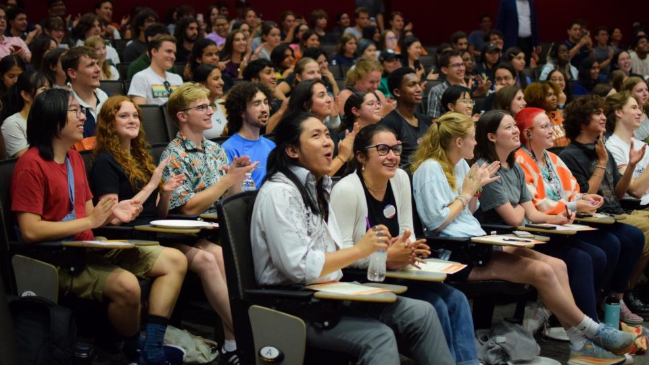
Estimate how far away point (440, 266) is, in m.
3.479
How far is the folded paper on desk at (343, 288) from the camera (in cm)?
294.9
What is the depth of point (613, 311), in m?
4.602
